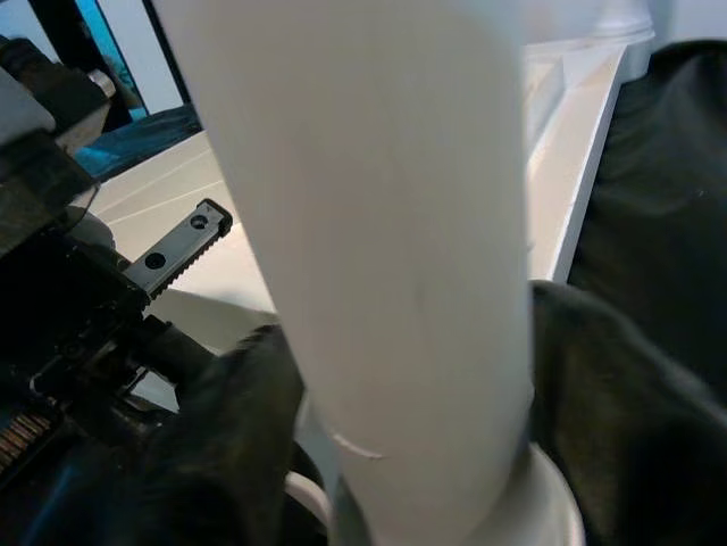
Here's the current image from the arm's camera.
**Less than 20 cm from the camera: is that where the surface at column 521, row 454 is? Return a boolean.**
True

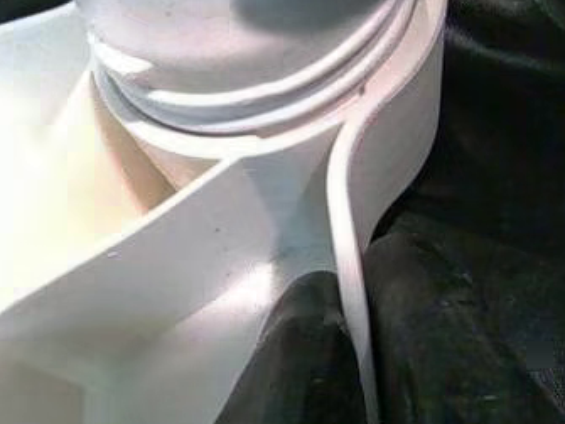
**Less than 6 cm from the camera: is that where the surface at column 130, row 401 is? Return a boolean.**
False

